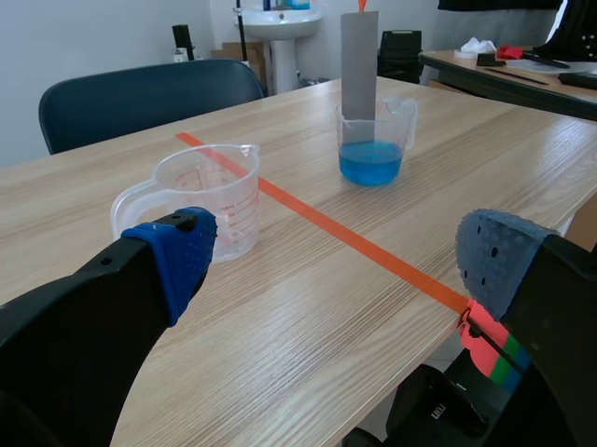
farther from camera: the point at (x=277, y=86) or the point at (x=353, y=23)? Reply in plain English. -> The point at (x=277, y=86), I'd say.
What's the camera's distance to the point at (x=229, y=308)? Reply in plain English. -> Roughly 29.8 cm.
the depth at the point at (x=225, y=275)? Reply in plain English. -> 33.0 cm from the camera.
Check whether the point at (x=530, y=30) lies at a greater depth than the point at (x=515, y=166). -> Yes
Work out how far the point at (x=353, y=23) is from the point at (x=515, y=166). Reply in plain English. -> ~28.9 cm
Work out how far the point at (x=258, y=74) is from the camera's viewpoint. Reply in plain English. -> Close to 259.3 cm.
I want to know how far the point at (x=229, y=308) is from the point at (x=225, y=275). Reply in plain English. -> Just about 4.2 cm.
